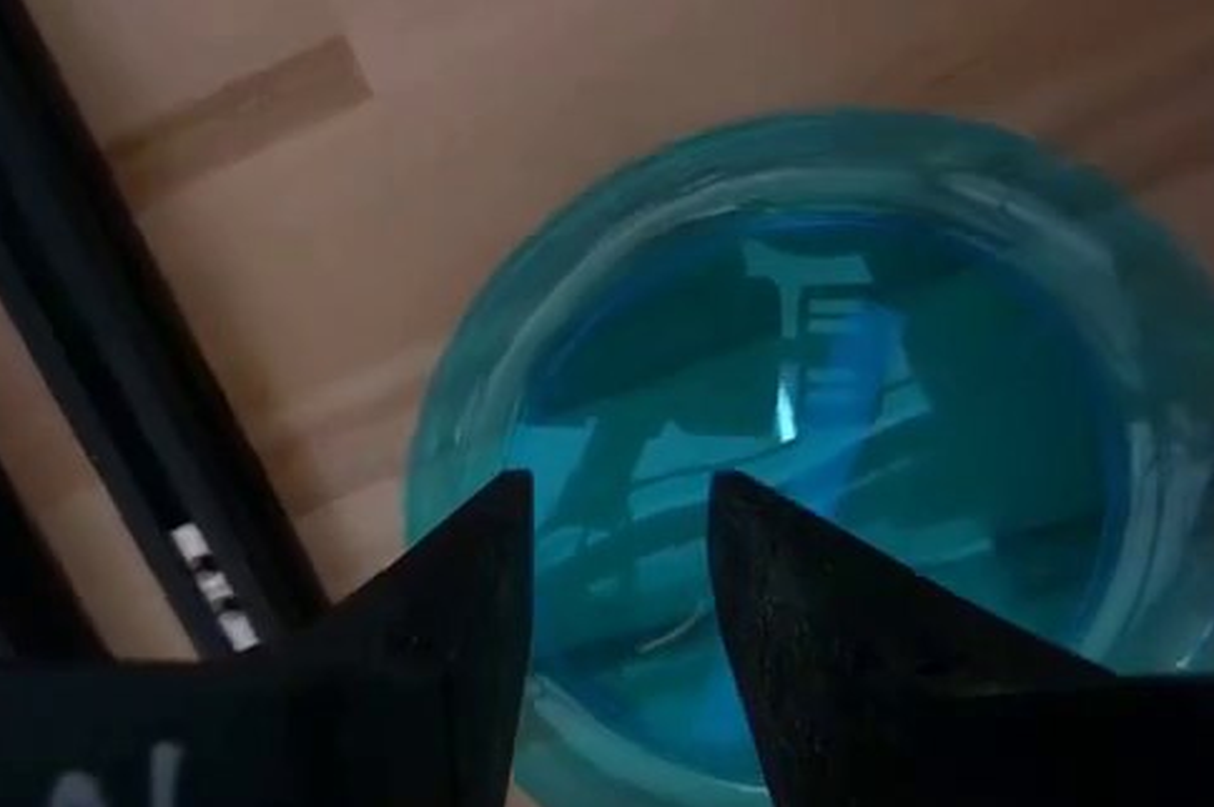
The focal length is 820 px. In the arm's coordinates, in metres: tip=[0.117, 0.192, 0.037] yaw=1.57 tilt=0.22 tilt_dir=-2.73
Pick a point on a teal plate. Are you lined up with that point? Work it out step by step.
Teal plate: pixel (844, 417)
Spot straight below the gripper: (637, 429)
Offset right in the picture ≈ 0.040 m
Offset up in the picture ≈ 0.003 m
Picture right, in the arm's axes = (cos(yaw), sin(yaw)) = (cos(1.57), sin(1.57)) = (0.001, 1.000)
Picture up, in the arm's axes = (-sin(yaw), cos(yaw)) = (-1.000, 0.001)
Move = offset right * picture right + offset up * picture up = 0.040 * (0.001, 1.000) + 0.003 * (-1.000, 0.001) = (-0.003, 0.040) m
Target = tip + move = (0.117, 0.192) + (-0.003, 0.040) = (0.114, 0.232) m
Length of the move = sqrt((-0.003)^2 + 0.040^2) = 0.040 m
Lined up (within 0.02 m)? 0.040 >= 0.02, so no
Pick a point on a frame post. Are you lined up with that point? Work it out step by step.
Frame post: pixel (26, 314)
Spot straight below the gripper: (637, 429)
Offset right in the picture ≈ -0.111 m
Offset up in the picture ≈ 0.025 m
Picture right, in the arm's axes = (cos(yaw), sin(yaw)) = (cos(1.57), sin(1.57)) = (0.001, 1.000)
Picture up, in the arm's axes = (-sin(yaw), cos(yaw)) = (-1.000, 0.001)
Move = offset right * picture right + offset up * picture up = -0.111 * (0.001, 1.000) + 0.025 * (-1.000, 0.001) = (-0.025, -0.111) m
Target = tip + move = (0.117, 0.192) + (-0.025, -0.111) = (0.092, 0.081) m
Length of the move = sqrt((-0.025)^2 + (-0.111)^2) = 0.114 m
Lined up (within 0.02 m)? 0.114 >= 0.02, so no
